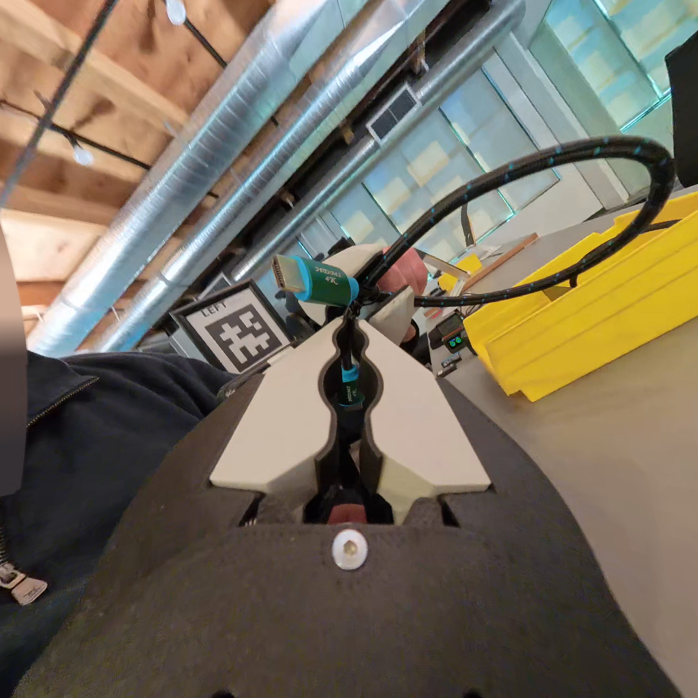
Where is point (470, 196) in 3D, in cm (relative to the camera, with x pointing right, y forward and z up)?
(4.7, 11.3, 5.9)

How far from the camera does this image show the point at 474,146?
173.00 inches

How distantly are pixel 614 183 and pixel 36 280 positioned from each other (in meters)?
6.908

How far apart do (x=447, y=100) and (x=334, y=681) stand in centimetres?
590.1

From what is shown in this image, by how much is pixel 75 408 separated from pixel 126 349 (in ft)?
15.799

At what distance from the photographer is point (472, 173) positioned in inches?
176.77

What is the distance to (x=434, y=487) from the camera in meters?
0.063

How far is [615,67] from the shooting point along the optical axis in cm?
364.2

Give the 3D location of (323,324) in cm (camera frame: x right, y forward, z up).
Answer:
(-1.8, 20.7, 1.8)

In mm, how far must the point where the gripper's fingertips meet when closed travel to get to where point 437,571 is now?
118

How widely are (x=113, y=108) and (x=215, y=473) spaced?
3524 millimetres

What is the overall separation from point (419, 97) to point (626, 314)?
4729 mm

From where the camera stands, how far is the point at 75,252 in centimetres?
307.1

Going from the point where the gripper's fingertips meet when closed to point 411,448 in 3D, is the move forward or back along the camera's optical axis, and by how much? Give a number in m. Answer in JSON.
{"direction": "back", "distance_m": 0.081}

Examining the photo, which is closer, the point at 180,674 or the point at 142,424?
the point at 180,674

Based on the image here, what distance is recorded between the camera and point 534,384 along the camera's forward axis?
1.208 ft

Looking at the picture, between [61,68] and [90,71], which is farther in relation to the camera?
[90,71]

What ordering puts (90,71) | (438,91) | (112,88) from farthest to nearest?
1. (438,91)
2. (112,88)
3. (90,71)

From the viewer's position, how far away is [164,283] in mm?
3626

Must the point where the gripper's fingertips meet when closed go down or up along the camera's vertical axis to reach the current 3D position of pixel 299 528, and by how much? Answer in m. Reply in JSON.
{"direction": "down", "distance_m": 0.047}

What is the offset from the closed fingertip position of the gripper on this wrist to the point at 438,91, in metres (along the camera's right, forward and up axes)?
(1.157, 3.646, 3.331)

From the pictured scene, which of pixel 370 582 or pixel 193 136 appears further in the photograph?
pixel 193 136

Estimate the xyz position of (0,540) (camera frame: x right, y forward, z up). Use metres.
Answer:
(-0.226, 0.190, -0.124)

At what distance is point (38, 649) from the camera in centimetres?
16.2

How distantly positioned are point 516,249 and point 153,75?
306.3 centimetres

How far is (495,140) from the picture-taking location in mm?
4320

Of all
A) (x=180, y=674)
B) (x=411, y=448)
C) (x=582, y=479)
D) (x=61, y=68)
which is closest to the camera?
(x=180, y=674)
